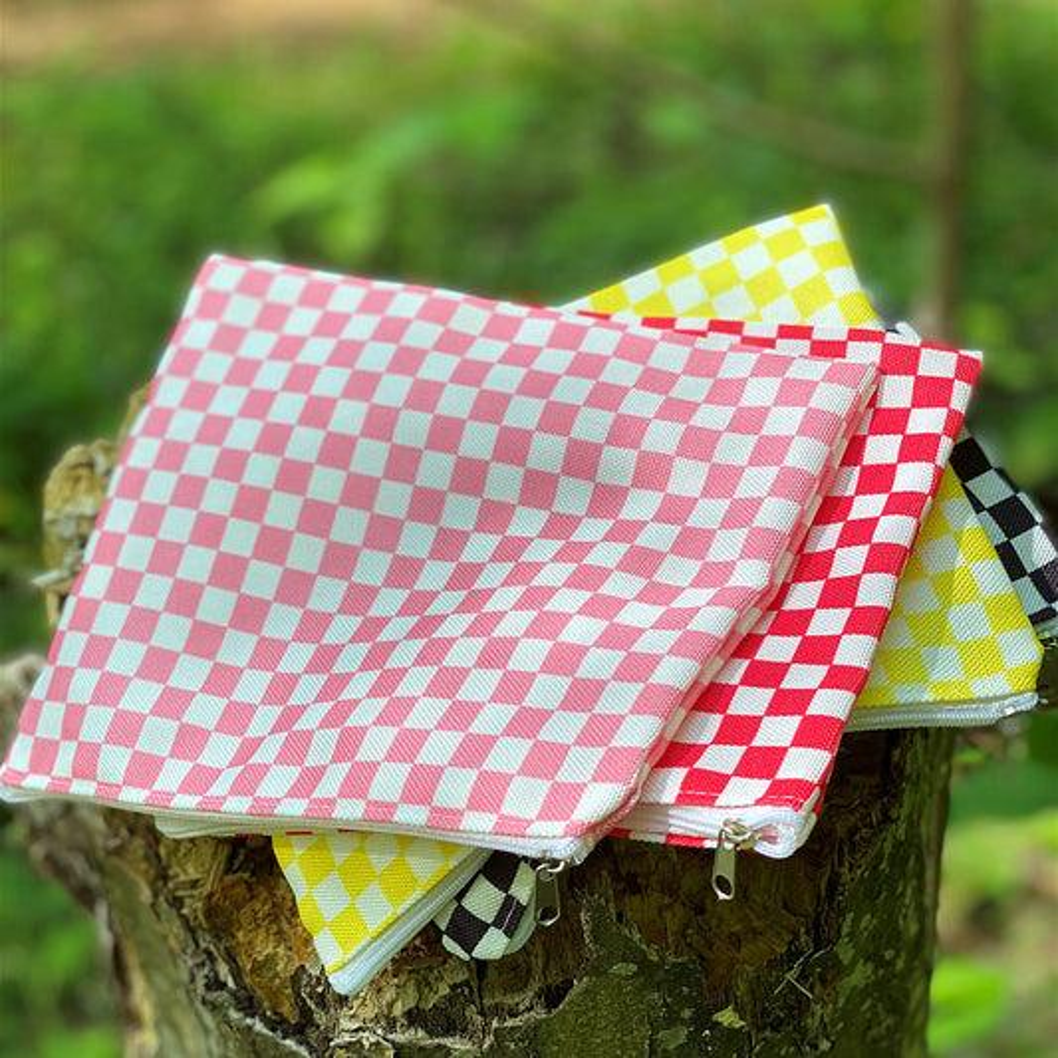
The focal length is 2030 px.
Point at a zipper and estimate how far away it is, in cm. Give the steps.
Location: (310, 826)
Endpoints: (0, 796), (590, 850)
Apparent size = sqrt((590 - 0)^2 + (850 - 796)^2) = 592 px
Physical size ≈ 21.8 cm
Depth = focal length * physical size / apparent size = 2030 * 21.8 / 592 = 74.8 cm
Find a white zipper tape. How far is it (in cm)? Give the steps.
Location: (939, 713)
Endpoints: (846, 723), (1035, 703)
Apparent size = sqrt((1035 - 846)^2 + (723 - 703)^2) = 190 px
Physical size ≈ 6.9 cm
Depth = focal length * physical size / apparent size = 2030 * 6.9 / 190 = 73.7 cm
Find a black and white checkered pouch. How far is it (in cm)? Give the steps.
Location: (493, 910)
Endpoints: (455, 953), (530, 864)
Apparent size = sqrt((530 - 455)^2 + (953 - 864)^2) = 116 px
Physical size ≈ 4.2 cm
Depth = focal length * physical size / apparent size = 2030 * 4.2 / 116 = 73.5 cm
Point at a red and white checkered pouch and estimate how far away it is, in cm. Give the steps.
Location: (816, 610)
Endpoints: (721, 844), (912, 340)
Apparent size = sqrt((912 - 721)^2 + (844 - 340)^2) = 539 px
Physical size ≈ 19.2 cm
Depth = focal length * physical size / apparent size = 2030 * 19.2 / 539 = 72.3 cm
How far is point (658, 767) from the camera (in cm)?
70.5
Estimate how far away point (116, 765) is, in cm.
75.4
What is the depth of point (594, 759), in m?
0.689
